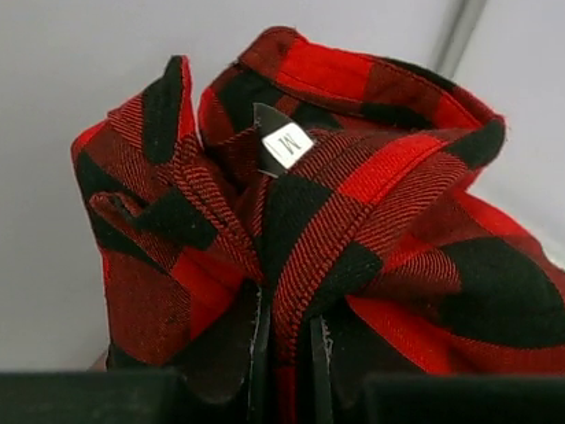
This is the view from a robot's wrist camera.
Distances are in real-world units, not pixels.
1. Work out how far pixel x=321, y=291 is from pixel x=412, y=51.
54.1 cm
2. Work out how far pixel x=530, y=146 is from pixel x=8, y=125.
58.4 cm
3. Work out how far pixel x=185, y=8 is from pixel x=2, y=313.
21.6 cm
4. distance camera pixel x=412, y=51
58.9 cm
